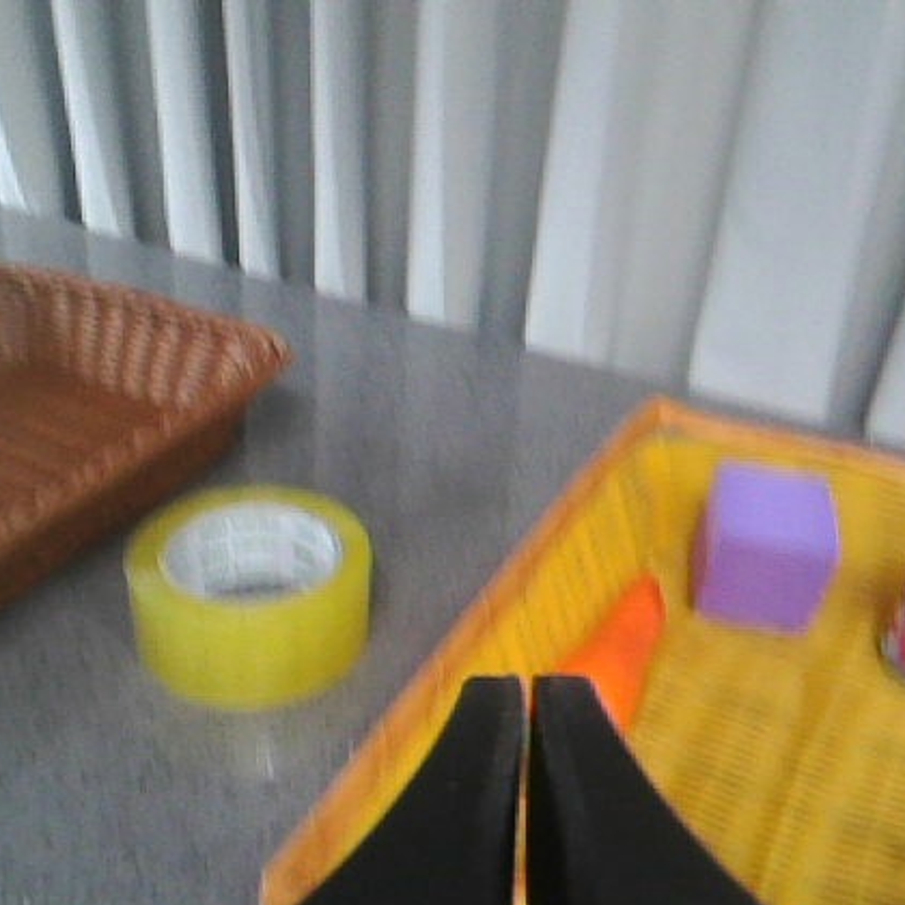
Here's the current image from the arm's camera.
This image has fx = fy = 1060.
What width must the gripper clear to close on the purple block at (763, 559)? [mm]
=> ~70 mm.
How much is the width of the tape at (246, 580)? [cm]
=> ~10.3 cm.
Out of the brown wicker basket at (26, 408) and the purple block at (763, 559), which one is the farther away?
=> The brown wicker basket.
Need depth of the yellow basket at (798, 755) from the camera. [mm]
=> ~475 mm.
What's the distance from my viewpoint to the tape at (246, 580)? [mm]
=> ~528 mm.
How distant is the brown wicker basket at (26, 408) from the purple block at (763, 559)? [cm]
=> ~43.8 cm.
